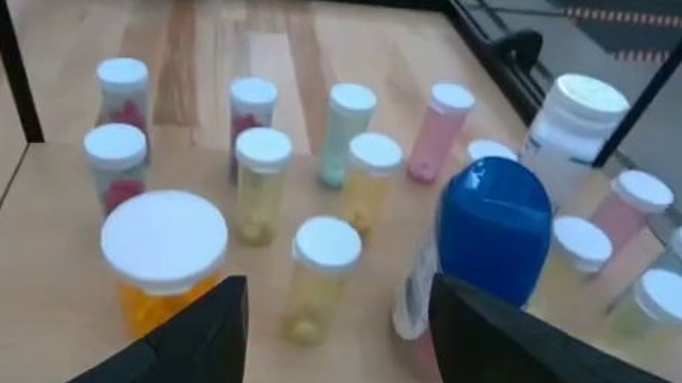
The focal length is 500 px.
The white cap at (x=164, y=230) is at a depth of 19 centimetres.
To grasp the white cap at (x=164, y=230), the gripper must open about 5 centimetres.
